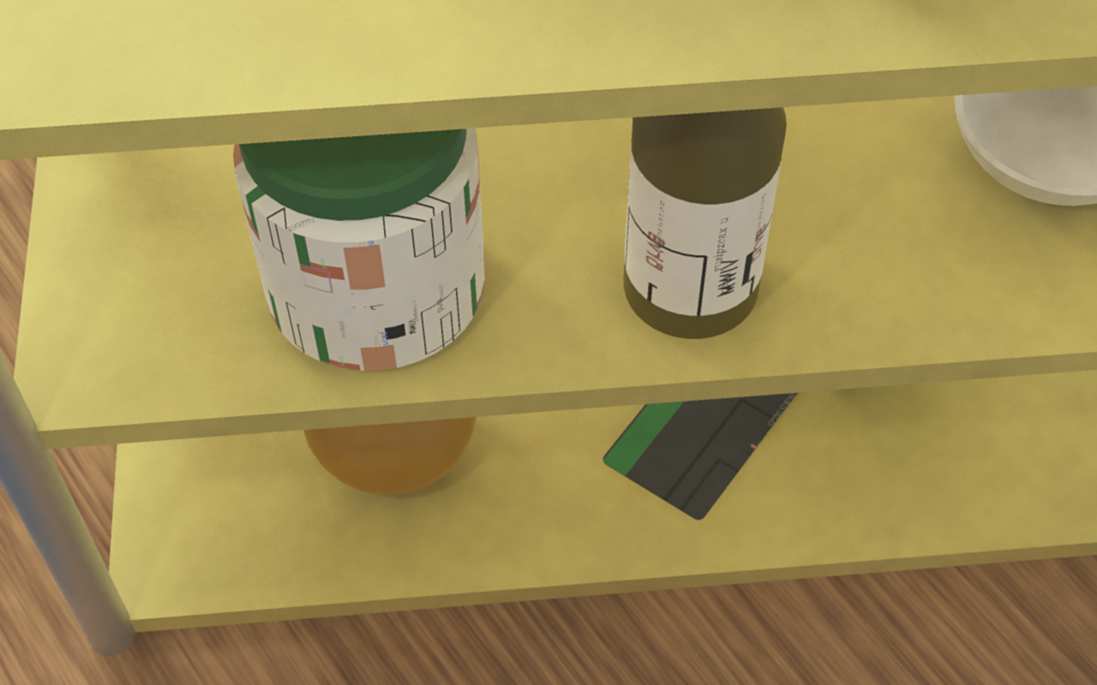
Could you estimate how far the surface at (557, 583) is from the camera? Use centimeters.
73.1
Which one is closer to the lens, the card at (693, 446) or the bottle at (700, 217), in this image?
bottle
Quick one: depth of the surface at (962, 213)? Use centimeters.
64.6
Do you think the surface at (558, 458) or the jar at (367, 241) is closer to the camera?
jar at (367, 241)
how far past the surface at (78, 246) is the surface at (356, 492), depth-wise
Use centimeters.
11.8
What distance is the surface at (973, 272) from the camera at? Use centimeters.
63.0
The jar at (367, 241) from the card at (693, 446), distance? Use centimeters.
27.3
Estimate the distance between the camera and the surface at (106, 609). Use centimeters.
69.5
